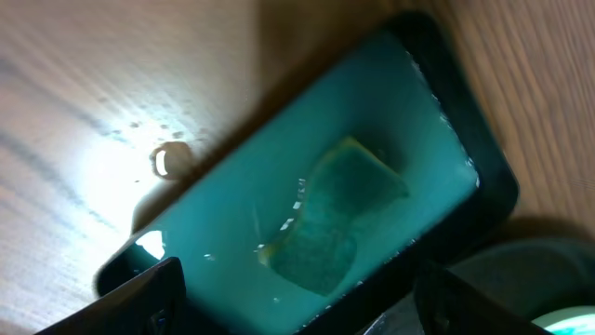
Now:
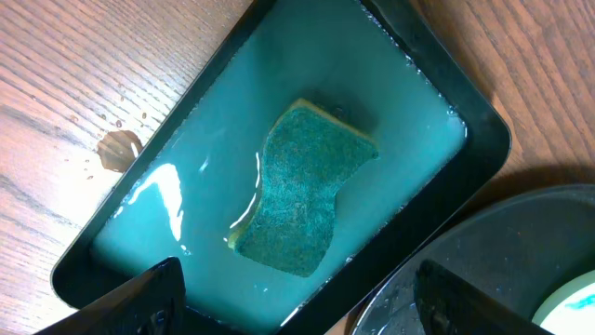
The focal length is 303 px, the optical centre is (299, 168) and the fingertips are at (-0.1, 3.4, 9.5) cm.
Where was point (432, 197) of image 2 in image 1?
[443, 234]
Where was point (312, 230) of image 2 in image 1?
[340, 254]
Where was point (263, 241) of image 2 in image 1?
[294, 260]
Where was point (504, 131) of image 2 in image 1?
[513, 185]
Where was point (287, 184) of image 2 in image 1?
[327, 212]
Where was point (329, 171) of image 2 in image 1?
[366, 204]
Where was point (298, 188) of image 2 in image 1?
[337, 216]
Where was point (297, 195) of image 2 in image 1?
[335, 223]
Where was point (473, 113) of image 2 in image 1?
[488, 168]
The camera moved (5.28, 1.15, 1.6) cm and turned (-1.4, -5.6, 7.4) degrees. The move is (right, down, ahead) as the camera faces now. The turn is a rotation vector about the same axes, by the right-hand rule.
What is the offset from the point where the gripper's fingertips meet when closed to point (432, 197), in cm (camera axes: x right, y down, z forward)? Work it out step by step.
In image 1: (443, 234)
Lens distortion: small
With the camera's turn undone = (443, 234) rotated by (1.4, 5.6, -7.4) degrees = (488, 208)
Disparity in x = 488 − 432 = 56 px
Pixels from centre = 488 − 299 = 189 px
Depth = (focal length × move right − pixels from centre × move ahead) ÷ disparity = (303 × 5.28 − 189 × 1.6) ÷ 56 = (1599.84 − 302.4) ÷ 56 = 1297.44 ÷ 56 = 23.2 cm
Right of the camera = (x − centre x) × depth ÷ focal length = (432 − 299) × 23.2 ÷ 303 = 10.2 cm
Down from the camera = (y − centre y) × depth ÷ focal length = (197 − 168) × 23.2 ÷ 303 = 2.2 cm
Offset = (right, down, depth) − fingertips = (10.2, 2.2, 23.2) − (-0.1, 3.4, 9.5) = (10.3, -1.2, 13.7) cm
Is that point where the fingertips would close? no
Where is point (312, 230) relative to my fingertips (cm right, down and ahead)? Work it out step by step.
In image 1: (340, 254)
Lens distortion: small
With the camera's turn undone = (340, 254) rotated by (1.4, 5.6, -7.4) degrees = (381, 240)
Disparity in x = 381 − 312 = 69 px
Pixels from centre = 381 − 299 = 82 px
Depth = (focal length × move right − pixels from centre × move ahead) ÷ disparity = (303 × 5.28 − 82 × 1.6) ÷ 69 = (1599.84 − 131.2) ÷ 69 = 1468.64 ÷ 69 = 21.3 cm
Right of the camera = (x − centre x) × depth ÷ focal length = (312 − 299) × 21.3 ÷ 303 = 0.9 cm
Down from the camera = (y − centre y) × depth ÷ focal length = (230 − 168) × 21.3 ÷ 303 = 4.4 cm
Offset = (right, down, depth) − fingertips = (0.9, 4.4, 21.3) − (-0.1, 3.4, 9.5) = (1.0, 1.0, 11.8) cm
Is that point where the fingertips would close? no
